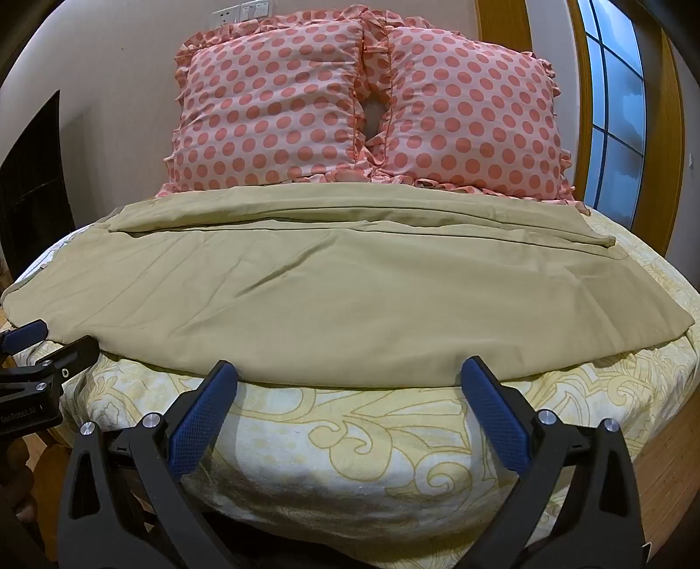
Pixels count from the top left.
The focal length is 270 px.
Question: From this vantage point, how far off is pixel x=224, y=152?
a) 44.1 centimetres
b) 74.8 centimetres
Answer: a) 44.1 centimetres

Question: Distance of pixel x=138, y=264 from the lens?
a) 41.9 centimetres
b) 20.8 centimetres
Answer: b) 20.8 centimetres

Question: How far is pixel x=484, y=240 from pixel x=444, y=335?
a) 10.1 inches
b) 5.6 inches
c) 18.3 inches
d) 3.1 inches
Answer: b) 5.6 inches

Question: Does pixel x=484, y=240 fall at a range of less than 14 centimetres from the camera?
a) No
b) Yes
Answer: a) No

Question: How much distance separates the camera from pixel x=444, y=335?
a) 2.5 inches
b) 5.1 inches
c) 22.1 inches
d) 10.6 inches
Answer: b) 5.1 inches

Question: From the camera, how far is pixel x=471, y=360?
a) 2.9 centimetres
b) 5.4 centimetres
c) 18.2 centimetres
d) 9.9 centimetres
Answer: d) 9.9 centimetres

